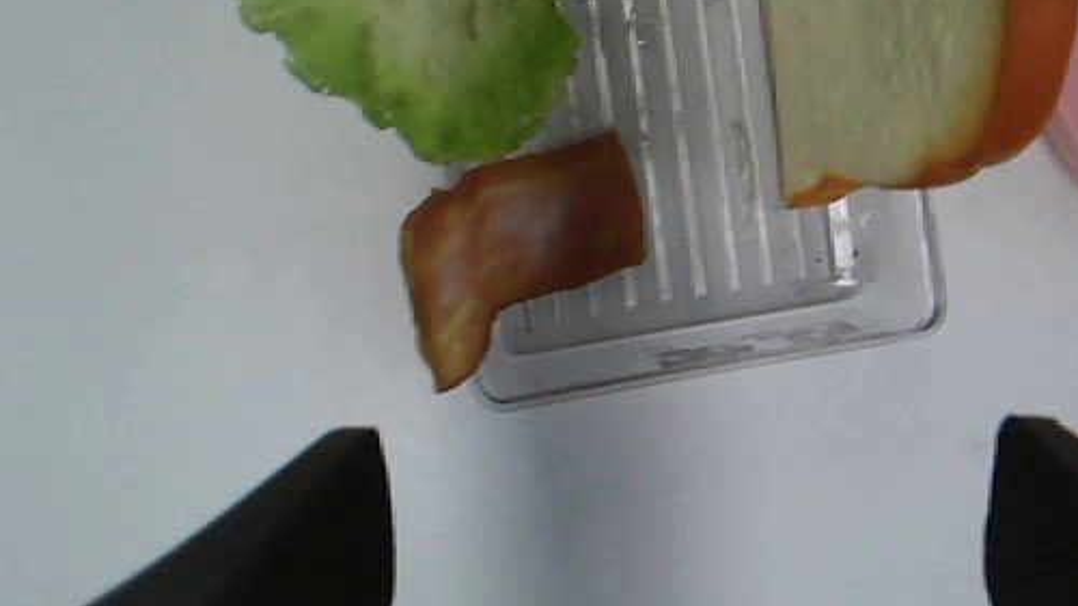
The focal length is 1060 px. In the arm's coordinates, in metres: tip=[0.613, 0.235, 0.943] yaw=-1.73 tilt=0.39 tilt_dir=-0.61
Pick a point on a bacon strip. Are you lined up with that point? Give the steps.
Bacon strip: at (540, 223)
Spot straight below the gripper: (551, 307)
Offset right in the image ≈ -0.004 m
Offset up in the image ≈ 0.027 m
Image right, in the arm's axes = (cos(yaw), sin(yaw)) = (cos(-1.73), sin(-1.73)) = (-0.159, -0.987)
Image up, in the arm's axes = (-sin(yaw), cos(yaw)) = (0.987, -0.159)
Move = offset right × image right + offset up × image up = -0.004 × (-0.159, -0.987) + 0.027 × (0.987, -0.159) = (0.027, 0.000) m
Target = tip + move = (0.613, 0.235) + (0.027, 0.000) = (0.640, 0.235) m
Distance to move = √(0.027² + 0.000²) = 0.027 m
Lined up (within 0.02 m)? 0.027 ≥ 0.02, so no
